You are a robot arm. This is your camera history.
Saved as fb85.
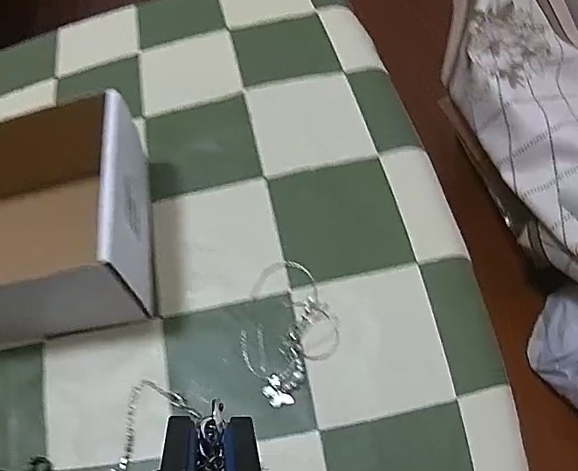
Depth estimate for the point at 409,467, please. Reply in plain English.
Somewhere near 9.9 in.
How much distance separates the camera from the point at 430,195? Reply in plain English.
13.1 in or so.
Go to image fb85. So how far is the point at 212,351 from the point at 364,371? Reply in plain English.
approx 3.3 in
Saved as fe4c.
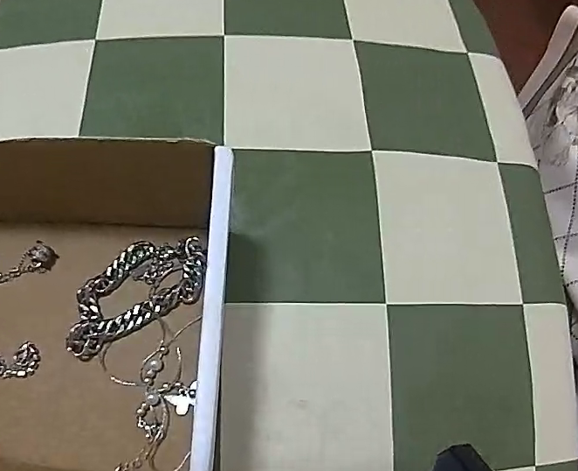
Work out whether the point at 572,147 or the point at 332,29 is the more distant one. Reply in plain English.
The point at 572,147, by depth.
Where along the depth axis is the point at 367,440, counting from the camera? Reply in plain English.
Estimated at 8.8 in.
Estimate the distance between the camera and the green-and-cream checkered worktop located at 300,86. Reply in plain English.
Maybe 11.5 in.
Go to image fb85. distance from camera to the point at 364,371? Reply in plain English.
That's 11.0 in.
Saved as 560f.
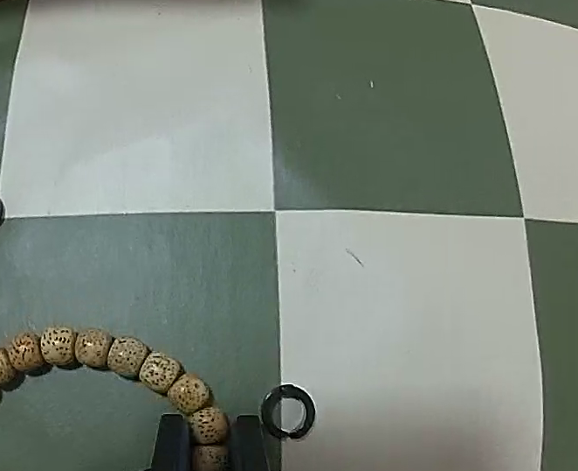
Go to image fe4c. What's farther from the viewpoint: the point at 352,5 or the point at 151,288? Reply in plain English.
The point at 352,5 sits farther back.
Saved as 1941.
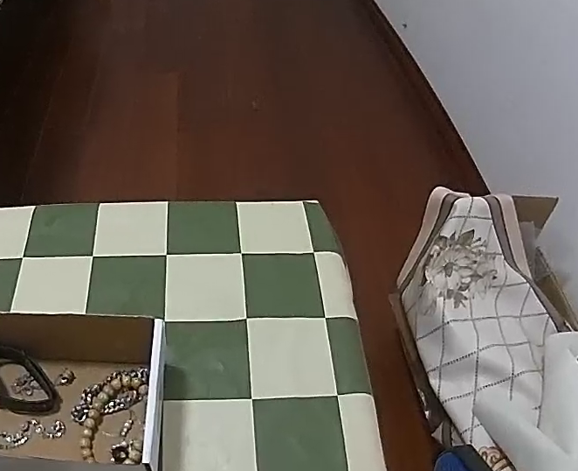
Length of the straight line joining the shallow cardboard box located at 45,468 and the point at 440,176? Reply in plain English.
~50.5 in
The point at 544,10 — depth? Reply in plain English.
Around 38.2 in.
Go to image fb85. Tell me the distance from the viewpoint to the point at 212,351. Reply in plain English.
Approximately 11.4 in.
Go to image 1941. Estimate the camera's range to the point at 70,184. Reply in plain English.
Around 48.2 in.
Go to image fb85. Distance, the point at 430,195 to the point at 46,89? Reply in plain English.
Roughly 12.5 in.
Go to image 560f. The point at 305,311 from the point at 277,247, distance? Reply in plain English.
Roughly 0.7 in in a straight line.
